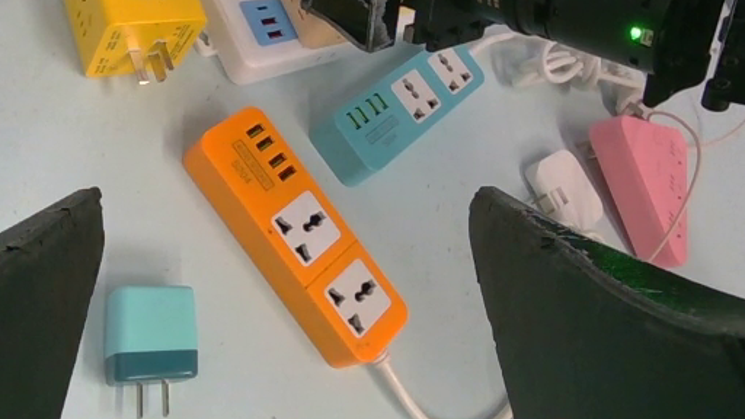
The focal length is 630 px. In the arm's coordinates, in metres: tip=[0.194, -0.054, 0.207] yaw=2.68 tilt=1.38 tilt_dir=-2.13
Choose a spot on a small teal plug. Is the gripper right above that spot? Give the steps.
Small teal plug: at (150, 336)
Going straight down, the gripper lands at: (112, 330)
Error right in the picture ≈ 0.018 m
Error up in the picture ≈ -0.002 m
Picture right, in the arm's axes = (cos(yaw), sin(yaw)) = (cos(2.68), sin(2.68)) = (-0.895, 0.445)
Picture up, in the arm's axes = (-sin(yaw), cos(yaw)) = (-0.445, -0.895)
Move = error right · picture right + error up · picture up = 0.018 · (-0.895, 0.445) + (-0.002) · (-0.445, -0.895) = (-0.015, 0.010) m
New position = tip + move = (0.194, -0.054) + (-0.015, 0.010) = (0.179, -0.044) m
Distance to move = √((-0.015)² + 0.010²) = 0.018 m
Lined up (within 0.02 m)? 0.018 < 0.02, so yes
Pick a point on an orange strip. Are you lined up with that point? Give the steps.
Orange strip: at (296, 232)
Going straight down, the gripper lands at: (112, 330)
Error right in the picture ≈ 0.095 m
Error up in the picture ≈ 0.060 m
Picture right, in the arm's axes = (cos(yaw), sin(yaw)) = (cos(2.68), sin(2.68)) = (-0.895, 0.445)
Picture up, in the arm's axes = (-sin(yaw), cos(yaw)) = (-0.445, -0.895)
Move = error right · picture right + error up · picture up = 0.095 · (-0.895, 0.445) + 0.060 · (-0.445, -0.895) = (-0.112, -0.011) m
New position = tip + move = (0.194, -0.054) + (-0.112, -0.011) = (0.082, -0.065) m
Distance to move = √((-0.112)² + (-0.011)²) = 0.113 m
Lined up (within 0.02 m)? 0.113 ≥ 0.02, so no
